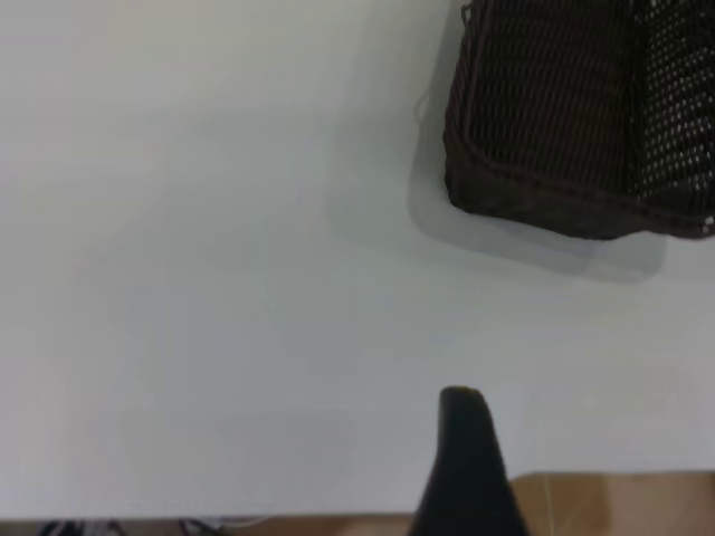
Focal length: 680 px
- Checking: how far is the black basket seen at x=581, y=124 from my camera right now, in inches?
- The black basket seen at x=581, y=124 sits about 21.9 inches away.
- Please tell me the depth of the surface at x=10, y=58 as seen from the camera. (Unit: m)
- Roughly 0.537 metres.
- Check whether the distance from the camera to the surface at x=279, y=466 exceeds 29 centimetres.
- yep
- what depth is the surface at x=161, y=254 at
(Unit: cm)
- It's about 49.0 centimetres away.
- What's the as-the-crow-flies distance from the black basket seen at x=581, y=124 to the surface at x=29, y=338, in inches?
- Best guess: 17.3 inches.
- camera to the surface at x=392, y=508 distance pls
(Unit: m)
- Around 0.441 metres.
